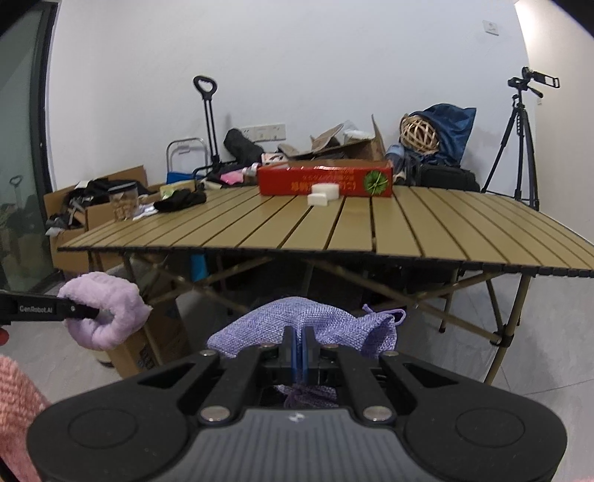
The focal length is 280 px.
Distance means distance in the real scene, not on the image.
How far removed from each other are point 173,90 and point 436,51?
150.9 cm

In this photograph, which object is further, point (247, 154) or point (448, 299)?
point (247, 154)

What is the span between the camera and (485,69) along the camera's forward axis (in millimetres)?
899

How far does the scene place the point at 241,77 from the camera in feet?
4.010

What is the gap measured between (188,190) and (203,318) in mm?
577

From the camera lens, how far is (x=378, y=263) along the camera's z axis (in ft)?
1.027

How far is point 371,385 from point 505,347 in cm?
49.7

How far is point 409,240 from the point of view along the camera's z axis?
1.146 feet

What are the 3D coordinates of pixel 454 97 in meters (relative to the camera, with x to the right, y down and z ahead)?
(0.783, -0.857, 1.031)

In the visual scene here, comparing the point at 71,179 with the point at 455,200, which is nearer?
the point at 455,200

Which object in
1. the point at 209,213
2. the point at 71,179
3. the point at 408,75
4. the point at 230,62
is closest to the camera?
the point at 209,213

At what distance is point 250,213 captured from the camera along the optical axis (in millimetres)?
529

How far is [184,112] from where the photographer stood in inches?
53.55

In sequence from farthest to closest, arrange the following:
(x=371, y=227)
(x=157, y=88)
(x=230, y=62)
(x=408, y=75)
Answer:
(x=157, y=88), (x=230, y=62), (x=408, y=75), (x=371, y=227)

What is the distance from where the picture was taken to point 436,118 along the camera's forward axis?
967 mm

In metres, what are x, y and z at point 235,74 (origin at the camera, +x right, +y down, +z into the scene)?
(-0.346, -1.062, 1.219)

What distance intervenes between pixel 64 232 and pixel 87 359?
87.2 cm

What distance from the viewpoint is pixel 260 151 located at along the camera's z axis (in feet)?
4.203

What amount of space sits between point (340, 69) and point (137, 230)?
1228mm

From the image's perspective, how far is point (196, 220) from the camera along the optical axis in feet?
1.699

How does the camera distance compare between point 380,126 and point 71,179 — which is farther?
point 71,179

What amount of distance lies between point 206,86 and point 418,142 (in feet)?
3.564

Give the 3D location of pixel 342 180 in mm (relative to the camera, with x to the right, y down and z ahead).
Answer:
(101, -202, 611)
